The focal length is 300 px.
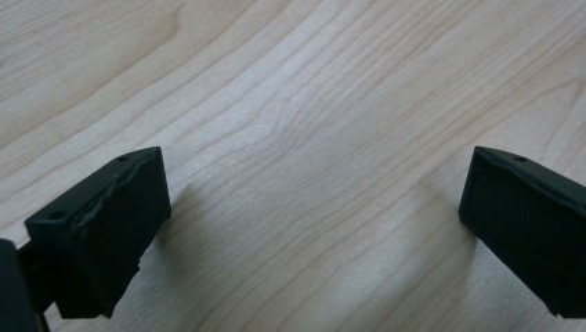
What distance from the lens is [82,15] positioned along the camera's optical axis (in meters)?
0.13

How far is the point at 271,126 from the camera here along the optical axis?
10.6 cm

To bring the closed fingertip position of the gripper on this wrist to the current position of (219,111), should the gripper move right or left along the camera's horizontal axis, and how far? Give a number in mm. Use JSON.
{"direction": "left", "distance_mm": 36}

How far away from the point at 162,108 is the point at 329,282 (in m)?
0.08

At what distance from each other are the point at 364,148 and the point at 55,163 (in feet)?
0.34

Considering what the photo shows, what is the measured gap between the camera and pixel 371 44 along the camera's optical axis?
121 millimetres

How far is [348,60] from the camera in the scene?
0.12 meters

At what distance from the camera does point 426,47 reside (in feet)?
0.40

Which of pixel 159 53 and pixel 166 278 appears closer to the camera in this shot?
pixel 166 278

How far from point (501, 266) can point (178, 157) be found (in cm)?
10.7

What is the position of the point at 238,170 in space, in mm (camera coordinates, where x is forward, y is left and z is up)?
(100, 18, -1)

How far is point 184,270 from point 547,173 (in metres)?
0.10

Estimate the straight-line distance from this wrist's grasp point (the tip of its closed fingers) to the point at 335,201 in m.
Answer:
0.02

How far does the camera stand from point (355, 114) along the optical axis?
0.356 ft

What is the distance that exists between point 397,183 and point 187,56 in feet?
0.30

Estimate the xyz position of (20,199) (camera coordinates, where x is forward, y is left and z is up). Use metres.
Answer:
(0.096, 0.088, -0.011)

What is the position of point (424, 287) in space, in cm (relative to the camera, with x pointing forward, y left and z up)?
(8.6, -3.8, -3.5)

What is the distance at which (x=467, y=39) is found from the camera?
122 mm

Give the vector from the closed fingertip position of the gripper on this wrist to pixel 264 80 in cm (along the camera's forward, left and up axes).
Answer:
(0.1, 2.0, 4.0)

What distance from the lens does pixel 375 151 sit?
10.3 centimetres

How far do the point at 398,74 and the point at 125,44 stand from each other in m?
0.11

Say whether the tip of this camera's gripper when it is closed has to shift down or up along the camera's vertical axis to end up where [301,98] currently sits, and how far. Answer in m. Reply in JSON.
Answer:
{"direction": "up", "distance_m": 0.032}

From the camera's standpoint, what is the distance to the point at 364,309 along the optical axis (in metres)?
0.08

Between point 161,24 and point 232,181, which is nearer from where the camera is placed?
point 232,181
